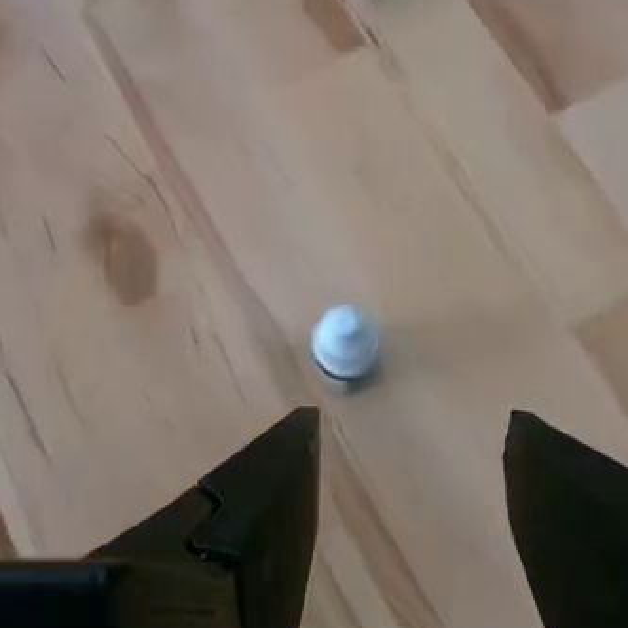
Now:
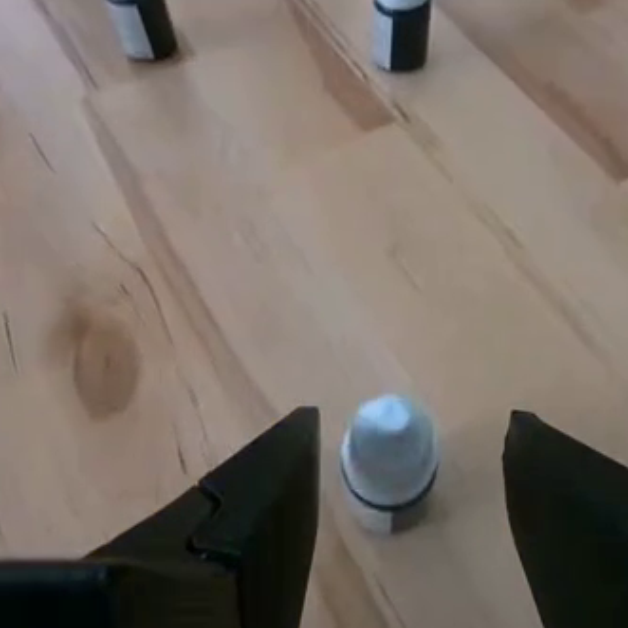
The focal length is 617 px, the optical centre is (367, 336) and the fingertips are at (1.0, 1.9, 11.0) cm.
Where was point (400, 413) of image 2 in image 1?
[354, 322]
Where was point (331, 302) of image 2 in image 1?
[306, 213]
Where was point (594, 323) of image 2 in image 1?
[511, 238]
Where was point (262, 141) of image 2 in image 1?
[249, 60]
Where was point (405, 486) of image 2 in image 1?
[357, 364]
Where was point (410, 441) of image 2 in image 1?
[362, 336]
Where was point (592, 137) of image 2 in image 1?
[533, 66]
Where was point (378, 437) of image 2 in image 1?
[339, 335]
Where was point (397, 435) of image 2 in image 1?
[353, 334]
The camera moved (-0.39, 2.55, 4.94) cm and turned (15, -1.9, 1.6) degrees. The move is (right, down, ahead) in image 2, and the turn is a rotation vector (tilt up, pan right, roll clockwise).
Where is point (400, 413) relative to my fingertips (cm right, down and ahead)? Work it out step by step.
Match in image 1: (354, 322)
Lens distortion: small
With the camera's turn undone = (354, 322) rotated by (-15, 1.9, -1.6) degrees = (376, 486)
Parallax in y = 486 - 413 = 73 px
Pixels from centre = 486 - 336 = 150 px
Depth = (focal length * move down - pixels from centre * move ahead) / parallax = (617 * 2.55 - 150 * 4.94) / 73 = (1573.35 - 741) / 73 = 832.35 / 73 = 11.4 cm
Right of the camera = (x - centre x) * depth / focal length = (400 - 367) * 11.4 / 617 = 0.6 cm
Down from the camera = (y - centre y) * depth / focal length = (413 - 336) * 11.4 / 617 = 1.4 cm
From the fingertips = (right, down, depth) - fingertips = (0.6, 1.4, 11.4) - (1.0, 1.9, 11.0) = (-0.4, -0.5, 0.4) cm
Between the fingers? maybe
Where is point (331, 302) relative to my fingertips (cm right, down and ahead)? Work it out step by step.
Match in image 1: (306, 213)
Lens distortion: small
With the camera's turn undone = (306, 213) rotated by (-15, 1.9, -1.6) degrees = (326, 378)
Parallax in y = 378 - 302 = 76 px
Pixels from centre = 378 - 336 = 42 px
Depth = (focal length * move down - pixels from centre * move ahead) / parallax = (617 * 2.55 - 42 * 4.94) / 76 = (1573.35 - 207.48) / 76 = 1365.87 / 76 = 18.0 cm
Right of the camera = (x - centre x) * depth / focal length = (331 - 367) * 18.0 / 617 = -1.1 cm
Down from the camera = (y - centre y) * depth / focal length = (302 - 336) * 18.0 / 617 = -1.0 cm
From the fingertips = (right, down, depth) - fingertips = (-1.1, -1.0, 18.0) - (1.0, 1.9, 11.0) = (-2.1, -2.9, 7.0) cm
Between the fingers? no
